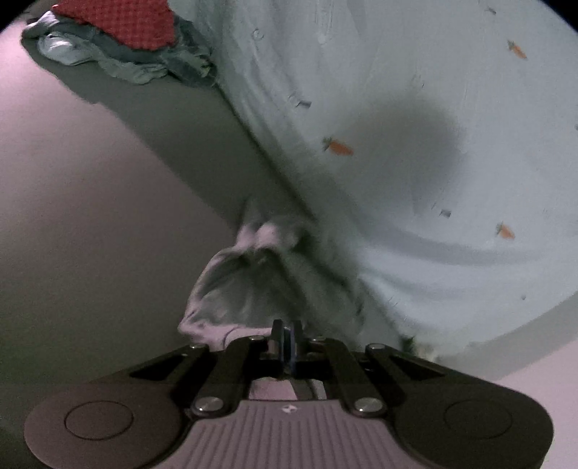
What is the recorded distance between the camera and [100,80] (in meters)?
0.278

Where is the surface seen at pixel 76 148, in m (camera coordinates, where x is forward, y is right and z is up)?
(0.227, -0.256, 0.135)

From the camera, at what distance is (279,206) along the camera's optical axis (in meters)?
0.544

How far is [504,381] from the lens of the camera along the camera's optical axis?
676mm

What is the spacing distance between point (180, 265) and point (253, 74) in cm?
48.3

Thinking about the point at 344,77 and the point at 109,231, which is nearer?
the point at 109,231

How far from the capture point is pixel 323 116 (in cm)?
52.0

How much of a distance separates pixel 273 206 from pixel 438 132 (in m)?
0.401

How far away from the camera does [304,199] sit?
0.644 metres

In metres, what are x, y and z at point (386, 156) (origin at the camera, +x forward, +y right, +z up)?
(0.530, 0.215, 0.228)

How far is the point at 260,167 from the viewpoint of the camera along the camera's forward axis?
1.801 ft

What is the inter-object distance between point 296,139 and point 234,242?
1.049ft

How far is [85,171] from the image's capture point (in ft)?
0.767

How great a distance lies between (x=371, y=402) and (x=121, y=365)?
23.0cm

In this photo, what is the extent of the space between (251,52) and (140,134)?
0.358 m

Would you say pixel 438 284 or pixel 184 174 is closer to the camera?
pixel 184 174

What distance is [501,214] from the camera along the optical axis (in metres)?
0.512

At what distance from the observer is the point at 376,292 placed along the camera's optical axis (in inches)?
29.43

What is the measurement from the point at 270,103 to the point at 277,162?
148 millimetres

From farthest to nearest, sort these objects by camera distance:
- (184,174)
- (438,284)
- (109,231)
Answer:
(438,284) → (184,174) → (109,231)

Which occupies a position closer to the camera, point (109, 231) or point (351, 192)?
point (109, 231)

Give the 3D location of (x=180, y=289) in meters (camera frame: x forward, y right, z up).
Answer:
(0.289, -0.123, -0.033)

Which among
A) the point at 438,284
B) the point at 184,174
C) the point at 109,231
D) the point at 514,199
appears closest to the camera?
the point at 109,231
